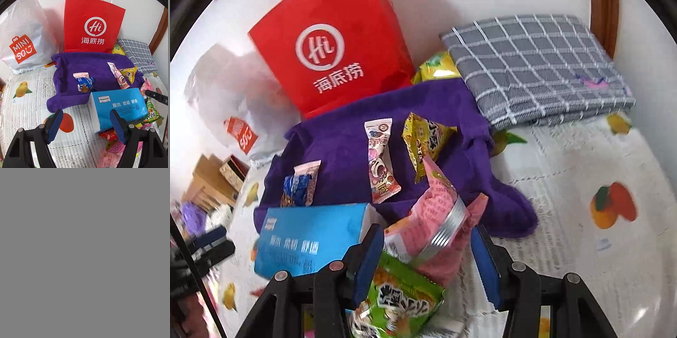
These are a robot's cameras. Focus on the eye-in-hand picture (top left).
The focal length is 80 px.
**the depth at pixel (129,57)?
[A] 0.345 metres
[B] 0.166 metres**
A

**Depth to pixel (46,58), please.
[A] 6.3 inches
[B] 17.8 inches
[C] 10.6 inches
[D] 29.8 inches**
C

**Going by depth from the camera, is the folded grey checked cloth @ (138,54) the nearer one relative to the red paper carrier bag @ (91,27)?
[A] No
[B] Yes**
A

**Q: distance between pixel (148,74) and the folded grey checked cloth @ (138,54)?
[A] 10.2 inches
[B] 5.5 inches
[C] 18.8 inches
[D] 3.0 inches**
B

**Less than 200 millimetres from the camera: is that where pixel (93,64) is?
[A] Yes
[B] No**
B

